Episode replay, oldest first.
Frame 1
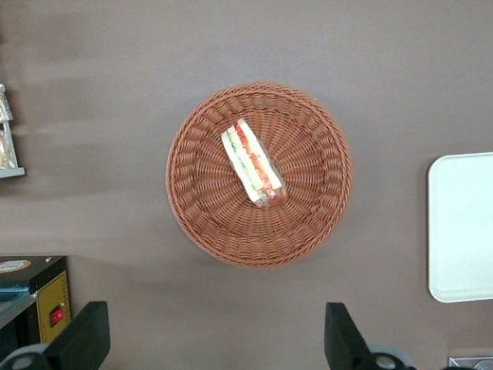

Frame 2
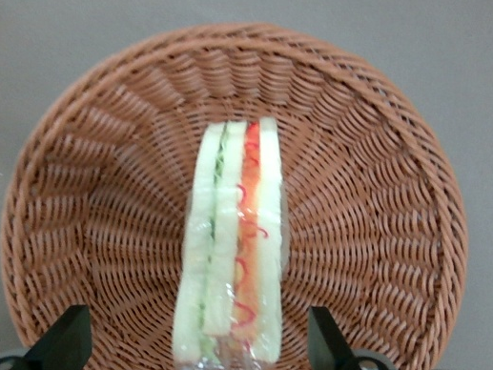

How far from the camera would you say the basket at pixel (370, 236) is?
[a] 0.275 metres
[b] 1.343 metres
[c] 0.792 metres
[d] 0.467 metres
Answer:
a
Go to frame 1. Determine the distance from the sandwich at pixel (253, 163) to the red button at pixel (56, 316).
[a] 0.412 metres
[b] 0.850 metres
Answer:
a
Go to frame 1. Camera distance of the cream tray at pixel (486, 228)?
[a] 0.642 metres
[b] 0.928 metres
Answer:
a
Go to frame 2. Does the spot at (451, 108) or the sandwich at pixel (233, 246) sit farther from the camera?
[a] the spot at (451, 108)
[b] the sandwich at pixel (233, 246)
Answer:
a
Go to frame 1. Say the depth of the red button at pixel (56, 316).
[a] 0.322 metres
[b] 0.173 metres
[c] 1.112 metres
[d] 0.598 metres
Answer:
d
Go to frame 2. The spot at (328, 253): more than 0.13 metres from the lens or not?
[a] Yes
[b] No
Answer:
a
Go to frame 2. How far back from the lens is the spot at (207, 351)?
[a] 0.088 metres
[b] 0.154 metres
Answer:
b
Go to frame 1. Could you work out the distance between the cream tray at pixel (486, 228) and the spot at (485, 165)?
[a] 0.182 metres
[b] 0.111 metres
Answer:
b
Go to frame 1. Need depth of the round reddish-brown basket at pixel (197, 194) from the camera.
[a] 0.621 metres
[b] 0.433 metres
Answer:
a
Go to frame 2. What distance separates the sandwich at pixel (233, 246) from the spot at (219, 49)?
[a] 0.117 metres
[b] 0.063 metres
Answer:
a
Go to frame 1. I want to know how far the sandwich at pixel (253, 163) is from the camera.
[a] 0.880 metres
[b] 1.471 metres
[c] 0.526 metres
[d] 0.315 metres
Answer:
c
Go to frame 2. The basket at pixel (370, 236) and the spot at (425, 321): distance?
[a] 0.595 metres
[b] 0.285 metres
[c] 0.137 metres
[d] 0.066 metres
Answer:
d
